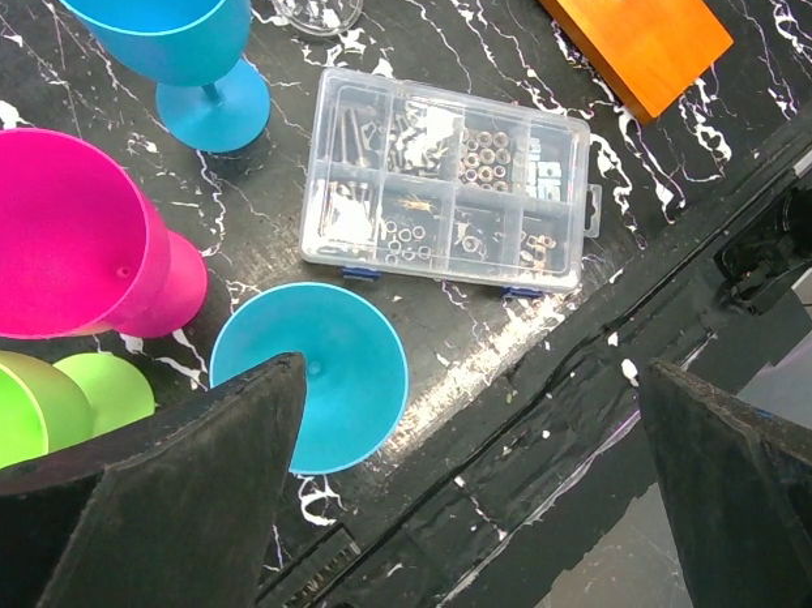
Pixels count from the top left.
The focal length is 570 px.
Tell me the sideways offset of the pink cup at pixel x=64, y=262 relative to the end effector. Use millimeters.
Just about 216 millimeters to the left.
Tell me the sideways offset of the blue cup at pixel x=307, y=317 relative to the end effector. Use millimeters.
Just about 83 millimeters to the left.
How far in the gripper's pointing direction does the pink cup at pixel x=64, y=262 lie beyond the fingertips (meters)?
Roughly 0.121 meters.
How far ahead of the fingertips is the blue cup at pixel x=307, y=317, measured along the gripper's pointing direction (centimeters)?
Looks like 9.0 centimeters.
